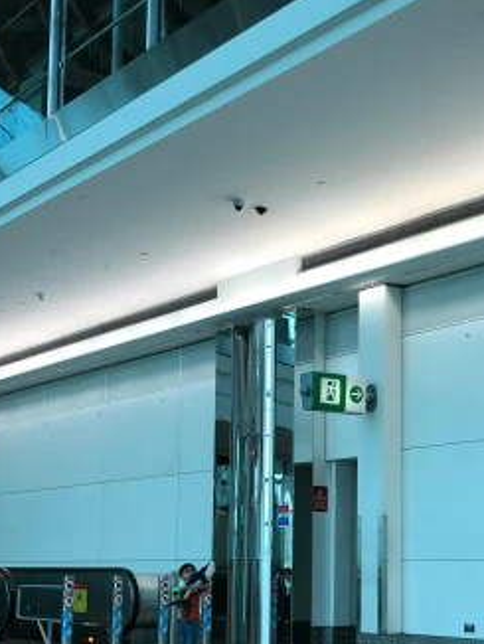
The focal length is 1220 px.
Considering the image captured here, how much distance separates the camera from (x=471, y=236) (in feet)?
45.8

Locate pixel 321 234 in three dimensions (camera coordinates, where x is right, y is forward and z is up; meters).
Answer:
(1.04, 16.06, 1.14)

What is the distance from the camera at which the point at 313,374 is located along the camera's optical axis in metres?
15.3

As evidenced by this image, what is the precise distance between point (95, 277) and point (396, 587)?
22.8ft

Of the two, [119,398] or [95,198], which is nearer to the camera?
[95,198]

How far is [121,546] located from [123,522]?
17.1 inches

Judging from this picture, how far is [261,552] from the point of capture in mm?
17229

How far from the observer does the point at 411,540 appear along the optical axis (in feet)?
50.4

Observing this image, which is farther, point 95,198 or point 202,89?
point 95,198

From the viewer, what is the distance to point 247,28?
10976 millimetres

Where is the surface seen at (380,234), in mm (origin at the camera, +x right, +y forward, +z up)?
(1771, 15704, 1117)

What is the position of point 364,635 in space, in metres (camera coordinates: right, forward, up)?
(1.56, 15.33, -4.01)

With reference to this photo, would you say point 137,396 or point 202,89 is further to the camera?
point 137,396

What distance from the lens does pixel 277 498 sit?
56.8ft

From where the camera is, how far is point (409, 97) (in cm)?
1117

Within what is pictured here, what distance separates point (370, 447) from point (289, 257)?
3.10 meters

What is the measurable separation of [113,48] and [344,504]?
725cm

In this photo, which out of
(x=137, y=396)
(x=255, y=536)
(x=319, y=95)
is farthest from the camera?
(x=137, y=396)

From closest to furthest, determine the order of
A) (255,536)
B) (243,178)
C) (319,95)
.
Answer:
(319,95), (243,178), (255,536)

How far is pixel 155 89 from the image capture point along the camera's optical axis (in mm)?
12324

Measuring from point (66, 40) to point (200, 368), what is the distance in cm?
643

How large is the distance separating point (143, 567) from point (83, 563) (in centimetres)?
225

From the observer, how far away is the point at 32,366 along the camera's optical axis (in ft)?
79.8
